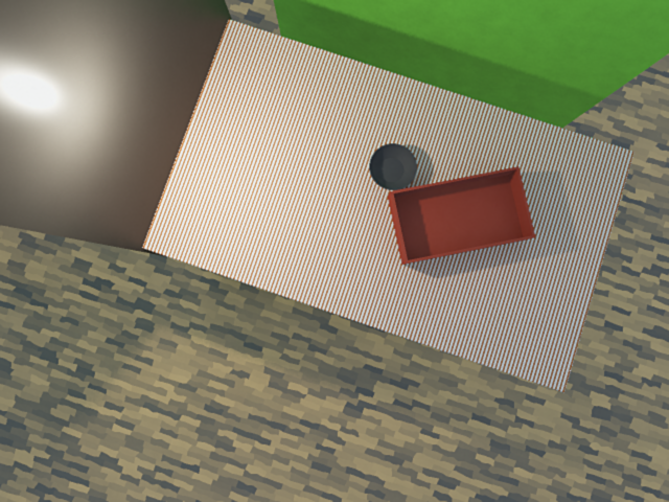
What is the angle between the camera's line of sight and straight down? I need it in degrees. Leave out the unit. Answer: 5
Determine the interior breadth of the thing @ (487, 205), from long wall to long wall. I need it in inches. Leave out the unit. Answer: 6.3
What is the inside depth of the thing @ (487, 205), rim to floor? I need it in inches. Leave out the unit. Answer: 2.0
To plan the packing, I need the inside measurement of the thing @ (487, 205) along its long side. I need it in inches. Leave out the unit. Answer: 11.7
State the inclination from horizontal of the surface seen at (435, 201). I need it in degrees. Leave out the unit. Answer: 0
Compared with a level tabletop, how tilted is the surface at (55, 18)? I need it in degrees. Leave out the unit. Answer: 90
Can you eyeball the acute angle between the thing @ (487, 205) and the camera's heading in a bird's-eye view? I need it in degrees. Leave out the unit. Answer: 79
